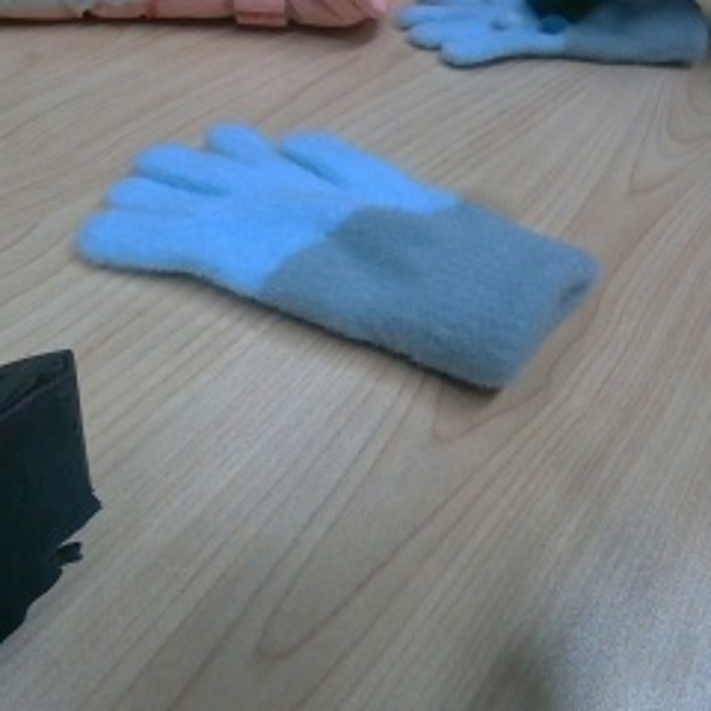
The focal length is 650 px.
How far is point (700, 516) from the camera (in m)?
0.135
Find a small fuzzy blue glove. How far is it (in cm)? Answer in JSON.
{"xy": [294, 220], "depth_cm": 17.7}
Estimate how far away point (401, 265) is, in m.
0.164
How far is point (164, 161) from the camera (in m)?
0.195
